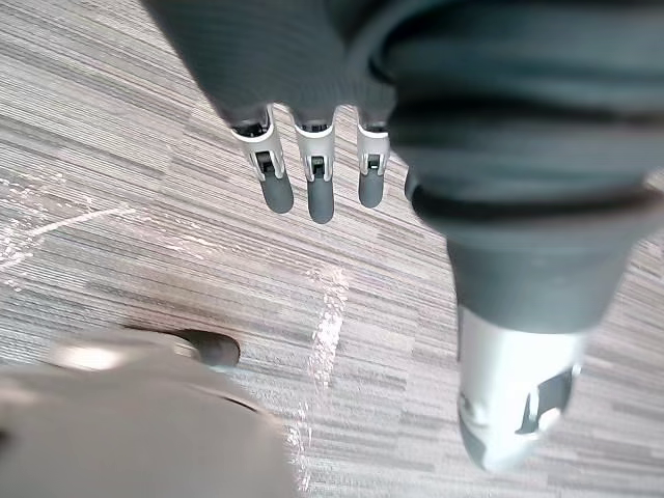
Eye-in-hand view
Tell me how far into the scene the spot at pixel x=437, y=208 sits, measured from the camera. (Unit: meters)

0.064 m

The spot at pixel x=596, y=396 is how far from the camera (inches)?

32.6 in

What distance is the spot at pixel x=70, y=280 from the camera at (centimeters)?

46.2 cm

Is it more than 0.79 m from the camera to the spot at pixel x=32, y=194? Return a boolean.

False

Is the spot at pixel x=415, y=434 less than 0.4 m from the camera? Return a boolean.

False

